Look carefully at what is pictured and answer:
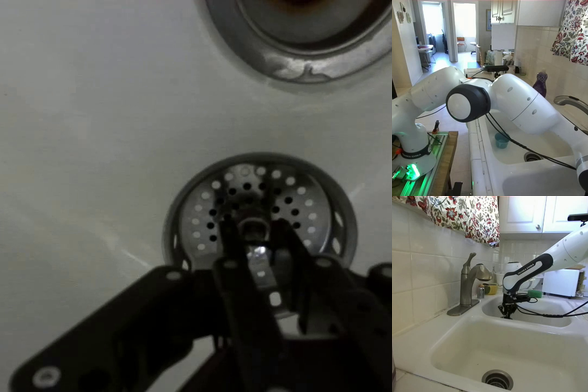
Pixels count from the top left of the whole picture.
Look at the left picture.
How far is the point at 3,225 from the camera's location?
0.25m

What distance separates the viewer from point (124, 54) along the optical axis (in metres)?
0.21

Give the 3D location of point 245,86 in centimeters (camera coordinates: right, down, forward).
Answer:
(2.6, -5.9, 21.7)

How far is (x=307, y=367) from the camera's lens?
8.6 centimetres

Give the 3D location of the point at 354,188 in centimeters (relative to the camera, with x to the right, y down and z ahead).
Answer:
(9.4, -0.5, 24.1)

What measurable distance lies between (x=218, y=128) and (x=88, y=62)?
78 mm

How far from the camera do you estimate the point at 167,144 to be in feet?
0.76

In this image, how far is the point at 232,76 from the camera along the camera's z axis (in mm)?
215

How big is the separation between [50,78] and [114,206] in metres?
0.08

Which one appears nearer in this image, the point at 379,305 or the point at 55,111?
the point at 379,305

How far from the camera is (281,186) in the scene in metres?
0.18

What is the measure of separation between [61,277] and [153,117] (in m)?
0.13

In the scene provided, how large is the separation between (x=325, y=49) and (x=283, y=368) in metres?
0.18

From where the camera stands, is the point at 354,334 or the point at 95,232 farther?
the point at 95,232

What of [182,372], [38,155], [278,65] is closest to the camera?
[278,65]

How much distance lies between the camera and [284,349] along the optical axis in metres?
0.08

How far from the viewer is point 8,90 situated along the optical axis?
0.22m

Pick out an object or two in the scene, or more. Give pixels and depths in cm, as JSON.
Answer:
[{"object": "open drain", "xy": [313, 60], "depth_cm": 21.1}, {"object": "round metal sink strainer", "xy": [204, 209], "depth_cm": 18.6}]
